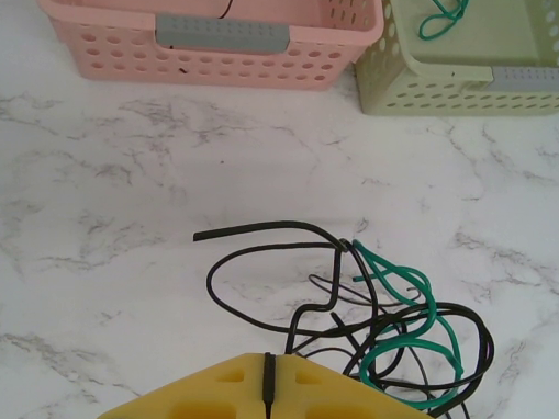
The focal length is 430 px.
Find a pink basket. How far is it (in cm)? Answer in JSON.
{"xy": [105, 22], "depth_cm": 23.9}
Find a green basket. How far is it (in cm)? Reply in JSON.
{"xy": [533, 48], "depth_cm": 40.2}
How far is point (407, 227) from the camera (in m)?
0.34
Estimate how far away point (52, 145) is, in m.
0.30
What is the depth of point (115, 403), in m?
0.28
